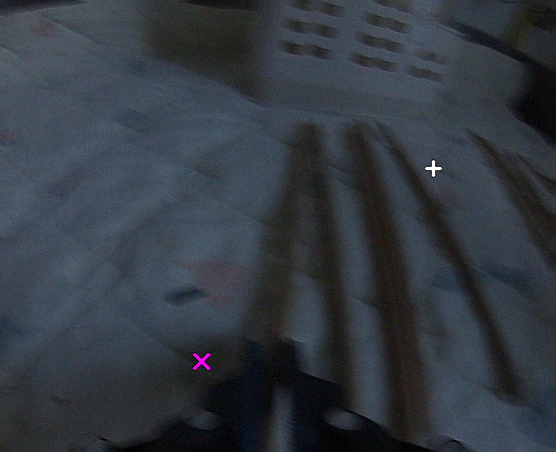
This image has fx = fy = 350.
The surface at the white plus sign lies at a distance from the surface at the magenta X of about 9.2 inches.
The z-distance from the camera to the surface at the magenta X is 4.8 inches.
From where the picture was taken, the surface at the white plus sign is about 10.4 inches away.
